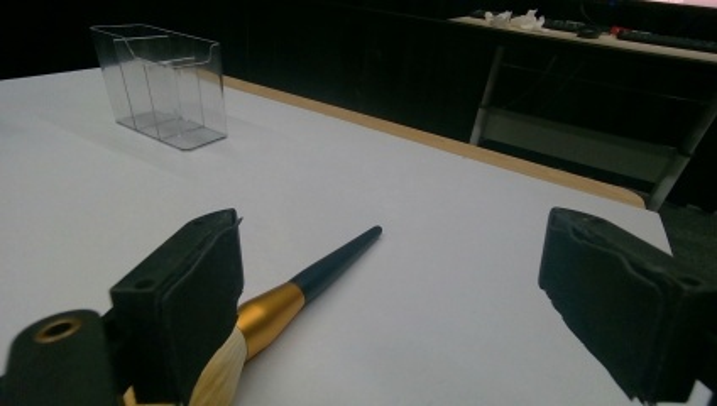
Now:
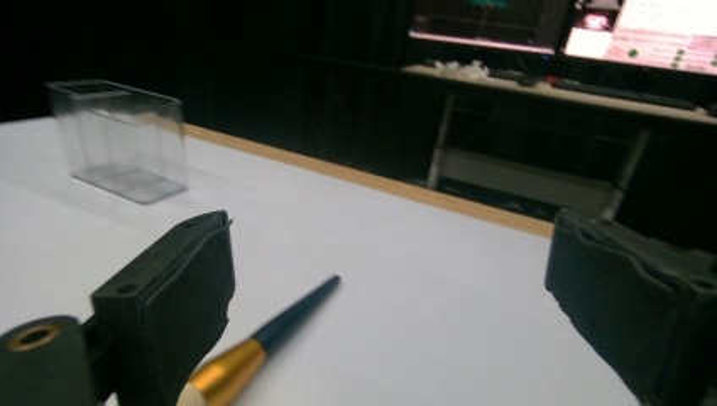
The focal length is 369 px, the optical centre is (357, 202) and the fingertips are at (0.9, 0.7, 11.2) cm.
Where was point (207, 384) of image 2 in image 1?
[247, 324]
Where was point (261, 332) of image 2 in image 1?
[301, 277]
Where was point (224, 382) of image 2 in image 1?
[264, 323]
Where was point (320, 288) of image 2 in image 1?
[361, 238]
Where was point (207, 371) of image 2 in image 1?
[248, 310]
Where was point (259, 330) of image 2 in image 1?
[300, 275]
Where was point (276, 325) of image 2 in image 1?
[316, 271]
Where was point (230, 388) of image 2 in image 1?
[269, 329]
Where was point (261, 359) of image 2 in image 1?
[300, 304]
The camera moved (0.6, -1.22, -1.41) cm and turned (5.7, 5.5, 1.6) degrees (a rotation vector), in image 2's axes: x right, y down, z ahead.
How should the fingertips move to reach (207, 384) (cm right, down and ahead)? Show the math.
Same point in image 1: (247, 324)
Lens distortion: small, but the point shifts too little to triangulate reliably
Depth by eye ≈ 18.3 cm
Right of the camera = (x - centre x) * depth / focal length = (207 - 357) * 18.3 / 369 = -7.4 cm
Down from the camera = (y - centre y) * depth / focal length = (384 - 202) * 18.3 / 369 = 9.0 cm
Offset = (right, down, depth) - fingertips = (-7.4, 9.0, 18.3) - (0.9, 0.7, 11.2) = (-8.3, 8.3, 7.1) cm
Would closing now pinch that exact spot? no
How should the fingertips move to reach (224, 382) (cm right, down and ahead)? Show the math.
Same point in image 1: (264, 323)
Lens distortion: small, but the point shifts too little to triangulate reliably
Depth by eye ≈ 18.9 cm
Right of the camera = (x - centre x) * depth / focal length = (224 - 357) * 18.9 / 369 = -6.8 cm
Down from the camera = (y - centre y) * depth / focal length = (382 - 202) * 18.9 / 369 = 9.2 cm
Offset = (right, down, depth) - fingertips = (-6.8, 9.2, 18.9) - (0.9, 0.7, 11.2) = (-7.7, 8.5, 7.7) cm
Would closing now pinch that exact spot? no
